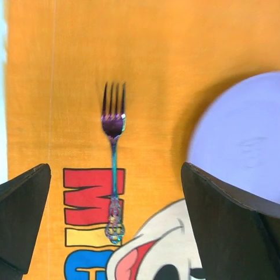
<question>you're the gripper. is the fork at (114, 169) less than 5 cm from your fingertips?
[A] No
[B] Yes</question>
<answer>A</answer>
